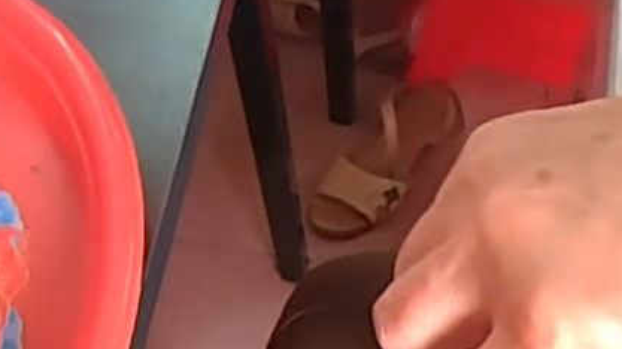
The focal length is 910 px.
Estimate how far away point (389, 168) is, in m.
1.071
